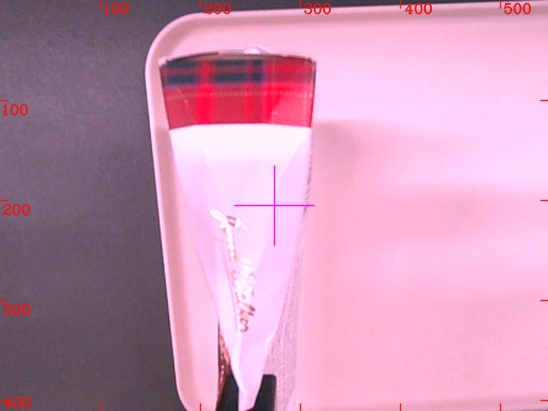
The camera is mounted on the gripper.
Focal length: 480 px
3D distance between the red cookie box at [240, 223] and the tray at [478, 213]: 8.8 inches
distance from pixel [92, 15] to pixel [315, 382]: 10.7 inches
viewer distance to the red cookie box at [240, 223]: 5.3 inches
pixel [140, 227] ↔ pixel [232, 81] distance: 7.5 inches
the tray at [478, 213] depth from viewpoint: 12.2 inches
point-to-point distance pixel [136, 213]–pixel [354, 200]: 5.5 inches
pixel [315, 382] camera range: 12.8 inches
